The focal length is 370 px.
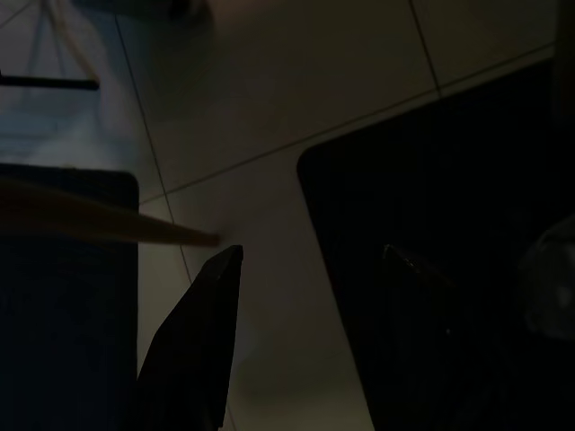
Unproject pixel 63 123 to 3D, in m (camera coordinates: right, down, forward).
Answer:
(-0.534, -0.213, 0.850)

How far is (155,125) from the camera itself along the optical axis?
77.2 centimetres

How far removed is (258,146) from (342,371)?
436 millimetres

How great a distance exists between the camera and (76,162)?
0.843 meters

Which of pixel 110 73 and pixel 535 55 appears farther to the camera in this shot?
pixel 110 73

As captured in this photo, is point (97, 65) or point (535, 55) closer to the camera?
point (535, 55)

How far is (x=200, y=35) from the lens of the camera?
73.9cm

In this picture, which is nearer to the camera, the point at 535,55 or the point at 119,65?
the point at 535,55

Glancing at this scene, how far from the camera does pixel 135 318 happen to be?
0.818m

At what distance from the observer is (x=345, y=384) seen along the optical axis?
2.161 ft

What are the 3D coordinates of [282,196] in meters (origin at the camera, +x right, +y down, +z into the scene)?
(-0.017, -0.034, 0.668)

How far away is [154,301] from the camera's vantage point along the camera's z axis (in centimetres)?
79.4

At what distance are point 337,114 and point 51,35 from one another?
719 mm

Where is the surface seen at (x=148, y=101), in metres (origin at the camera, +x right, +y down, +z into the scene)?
(-0.305, -0.240, 0.776)

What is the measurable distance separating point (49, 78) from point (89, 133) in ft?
0.471

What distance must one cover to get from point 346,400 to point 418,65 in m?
0.581

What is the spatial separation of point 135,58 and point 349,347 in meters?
0.729

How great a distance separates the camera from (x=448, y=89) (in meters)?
0.552

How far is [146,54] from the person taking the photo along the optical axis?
0.774 meters

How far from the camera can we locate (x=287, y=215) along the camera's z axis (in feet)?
2.185

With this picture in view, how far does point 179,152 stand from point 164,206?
0.117m
